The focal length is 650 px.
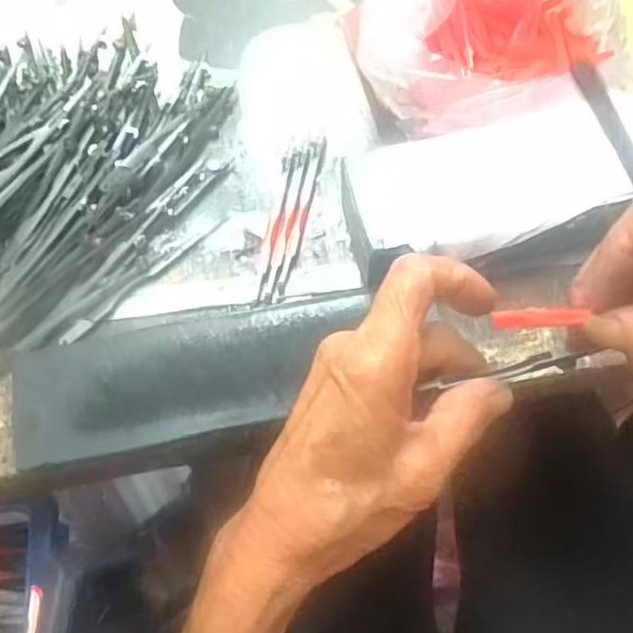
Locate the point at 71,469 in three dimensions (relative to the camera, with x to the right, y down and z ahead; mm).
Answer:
(-117, 73, 311)

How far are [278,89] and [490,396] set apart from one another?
25.0 cm

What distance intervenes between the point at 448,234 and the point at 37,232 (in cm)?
21.7

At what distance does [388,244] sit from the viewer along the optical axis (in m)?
0.307

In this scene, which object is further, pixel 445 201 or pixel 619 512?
pixel 619 512

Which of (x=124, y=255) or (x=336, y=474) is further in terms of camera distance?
(x=124, y=255)

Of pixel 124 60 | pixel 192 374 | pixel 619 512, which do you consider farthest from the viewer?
pixel 619 512

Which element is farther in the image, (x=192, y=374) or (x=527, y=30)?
(x=527, y=30)

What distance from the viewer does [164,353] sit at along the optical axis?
1.057ft

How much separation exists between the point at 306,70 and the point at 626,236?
10.49 inches

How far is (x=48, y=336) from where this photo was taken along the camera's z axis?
336mm

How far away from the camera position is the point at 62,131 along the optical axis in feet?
1.168

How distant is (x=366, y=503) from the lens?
21.0 centimetres

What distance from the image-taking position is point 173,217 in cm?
36.2

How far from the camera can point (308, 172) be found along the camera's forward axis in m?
0.370

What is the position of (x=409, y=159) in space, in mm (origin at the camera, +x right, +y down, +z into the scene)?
(47, -79, 329)

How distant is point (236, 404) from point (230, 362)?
0.021 metres

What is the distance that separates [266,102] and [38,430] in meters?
0.229

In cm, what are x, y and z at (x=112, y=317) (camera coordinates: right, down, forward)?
(-10.7, 0.0, 34.3)

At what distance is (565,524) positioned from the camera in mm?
469

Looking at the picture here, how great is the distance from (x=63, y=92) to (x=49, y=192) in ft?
0.199

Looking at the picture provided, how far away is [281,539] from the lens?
0.690 ft

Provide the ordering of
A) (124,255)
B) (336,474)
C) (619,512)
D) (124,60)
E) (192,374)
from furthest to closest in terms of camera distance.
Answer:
(619,512)
(124,60)
(124,255)
(192,374)
(336,474)
